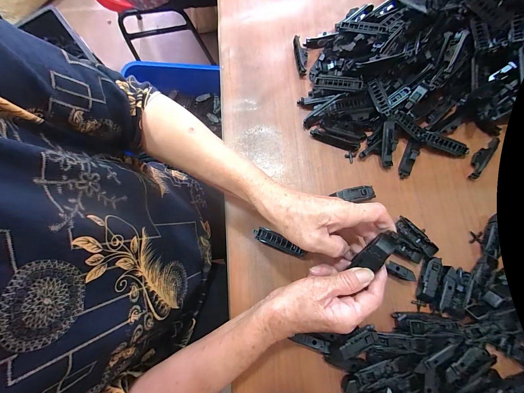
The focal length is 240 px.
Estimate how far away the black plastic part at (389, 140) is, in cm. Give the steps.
Edges: (391, 119), (387, 168)
Actual span ≈ 7.9 cm
Span in the image = √((391 − 387)² + (168 − 119)²) = 49 px
Depth = focal length × actual span ÷ span in the image = 240 × 7.9 ÷ 49 = 38.7 cm
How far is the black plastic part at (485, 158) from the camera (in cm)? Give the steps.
Edges: (496, 137), (468, 179)
Actual span ≈ 8.2 cm
Span in the image = √((496 − 468)² + (179 − 137)²) = 50 px
Depth = focal length × actual span ÷ span in the image = 240 × 8.2 ÷ 50 = 39.4 cm
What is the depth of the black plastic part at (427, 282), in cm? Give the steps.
Edges: (435, 257), (423, 302)
Actual span ≈ 6.8 cm
Span in the image = √((435 − 423)² + (302 − 257)²) = 47 px
Depth = focal length × actual span ÷ span in the image = 240 × 6.8 ÷ 47 = 34.7 cm
